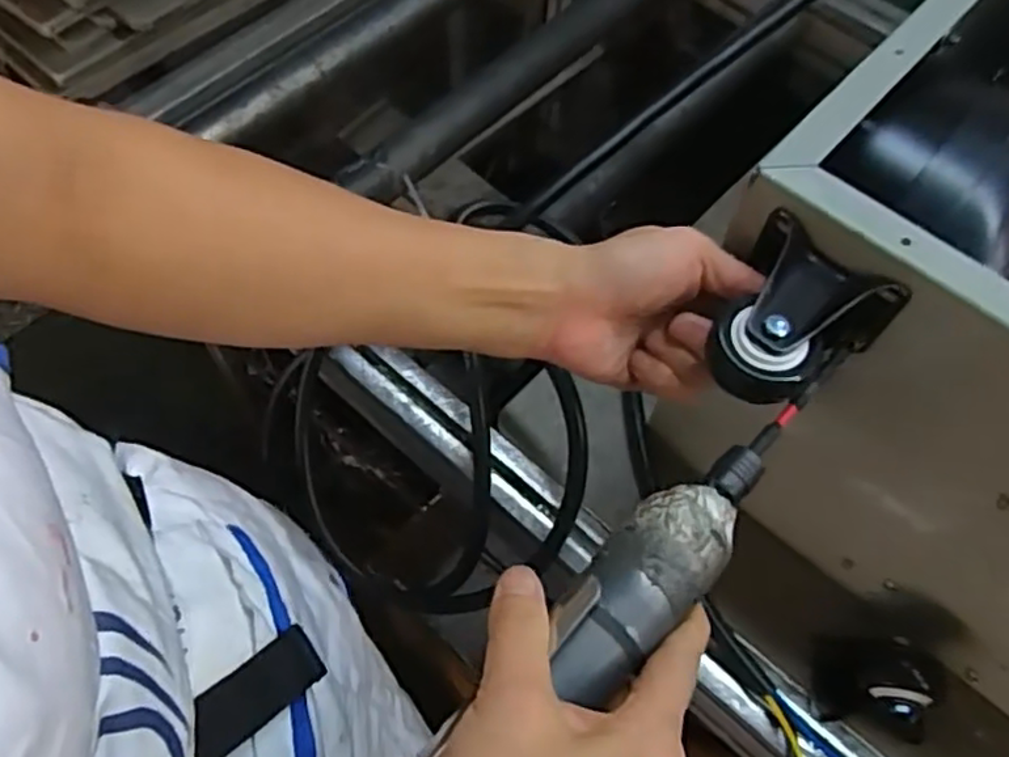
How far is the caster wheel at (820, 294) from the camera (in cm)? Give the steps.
Opposite edges: (834, 262), (745, 401)
Real size ≈ 7.4 cm
Size in pixels = sqrt((834 - 745)^2 + (401 - 262)^2) = 165 px
Focal length ≈ 810 px
Depth = focal length * real size / size in pixels = 810 * 7.4 / 165 = 36.3 cm
